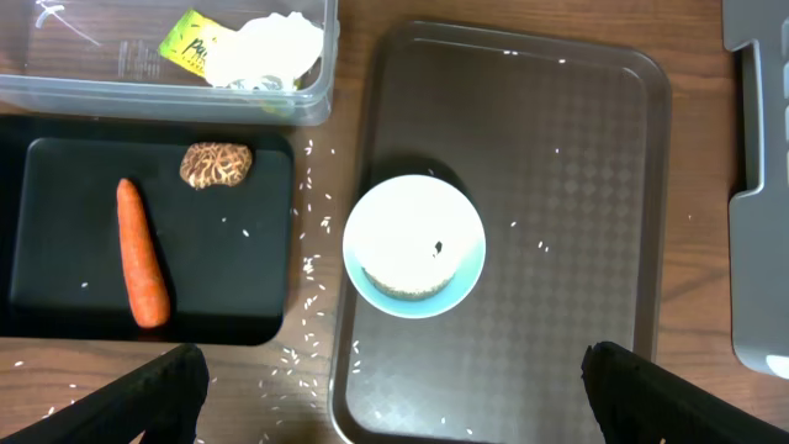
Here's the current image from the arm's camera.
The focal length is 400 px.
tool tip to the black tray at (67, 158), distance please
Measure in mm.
427

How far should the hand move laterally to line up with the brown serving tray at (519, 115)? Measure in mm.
121 right

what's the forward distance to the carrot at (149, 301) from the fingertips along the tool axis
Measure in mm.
207

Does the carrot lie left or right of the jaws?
left

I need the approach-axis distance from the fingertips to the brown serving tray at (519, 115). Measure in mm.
333

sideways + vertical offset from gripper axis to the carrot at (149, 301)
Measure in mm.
214 left, 140 down

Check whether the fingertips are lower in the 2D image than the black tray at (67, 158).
yes

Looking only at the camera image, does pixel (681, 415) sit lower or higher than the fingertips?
lower

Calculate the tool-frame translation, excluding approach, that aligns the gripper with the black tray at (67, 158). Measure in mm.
311 left, 38 down

